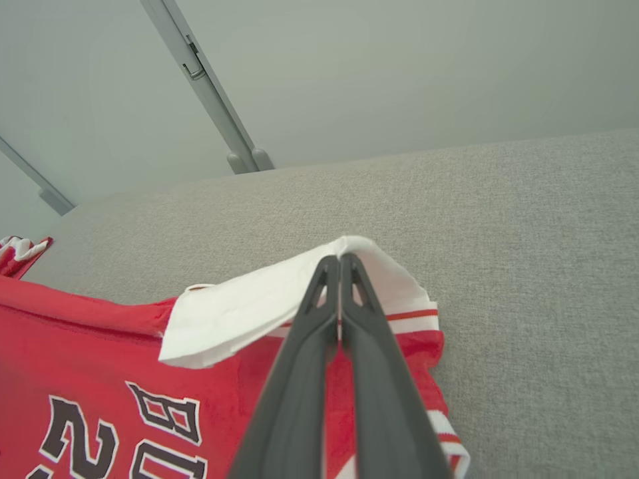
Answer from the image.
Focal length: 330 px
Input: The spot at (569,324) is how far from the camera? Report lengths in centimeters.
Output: 17 cm
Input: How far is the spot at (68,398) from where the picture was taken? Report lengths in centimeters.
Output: 24 cm
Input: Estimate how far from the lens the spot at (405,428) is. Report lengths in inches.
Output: 2 in
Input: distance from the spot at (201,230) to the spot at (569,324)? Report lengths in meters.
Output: 0.32 m
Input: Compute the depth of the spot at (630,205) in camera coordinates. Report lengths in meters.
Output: 0.21 m
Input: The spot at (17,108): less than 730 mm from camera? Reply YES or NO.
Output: NO
